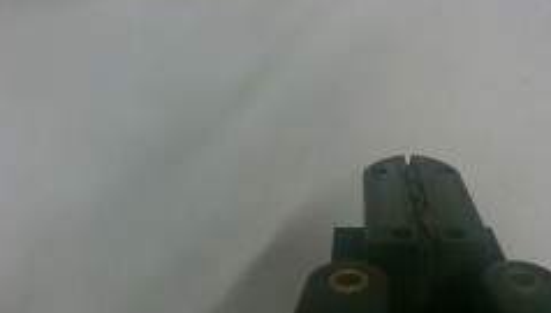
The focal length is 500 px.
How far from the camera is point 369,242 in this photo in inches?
3.05

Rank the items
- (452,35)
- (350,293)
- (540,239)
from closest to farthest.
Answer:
(350,293) < (540,239) < (452,35)

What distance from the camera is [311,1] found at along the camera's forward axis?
0.16 m

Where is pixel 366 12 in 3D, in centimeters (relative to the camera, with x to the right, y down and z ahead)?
(2.9, -4.5, 15.9)

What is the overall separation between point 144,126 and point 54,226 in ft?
0.11

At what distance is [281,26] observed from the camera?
0.518ft

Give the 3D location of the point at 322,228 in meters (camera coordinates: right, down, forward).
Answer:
(0.013, 0.019, 0.130)

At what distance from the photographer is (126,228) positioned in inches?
5.26

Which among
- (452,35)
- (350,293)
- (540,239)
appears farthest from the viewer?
(452,35)

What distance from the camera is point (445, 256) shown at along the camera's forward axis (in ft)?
0.25

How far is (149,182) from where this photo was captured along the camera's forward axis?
0.455 ft

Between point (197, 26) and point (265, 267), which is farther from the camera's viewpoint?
point (197, 26)

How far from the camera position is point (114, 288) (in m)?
0.13

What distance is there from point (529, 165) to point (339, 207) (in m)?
0.06

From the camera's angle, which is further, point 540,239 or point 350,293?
point 540,239

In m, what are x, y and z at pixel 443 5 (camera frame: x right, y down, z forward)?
(0.054, -0.049, 0.158)

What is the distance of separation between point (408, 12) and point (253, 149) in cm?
6.7

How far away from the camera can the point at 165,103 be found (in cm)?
14.8

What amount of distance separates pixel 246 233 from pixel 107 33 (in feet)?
0.25

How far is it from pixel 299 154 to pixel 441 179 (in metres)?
0.05

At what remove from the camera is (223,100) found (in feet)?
0.48

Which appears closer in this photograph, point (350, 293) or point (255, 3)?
point (350, 293)

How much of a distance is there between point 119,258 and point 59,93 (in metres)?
0.05
